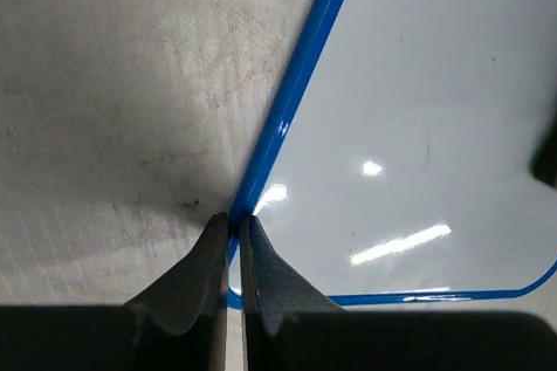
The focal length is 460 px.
The gap between the jaw tips and the whiteboard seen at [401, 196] is about 7.1 centimetres.
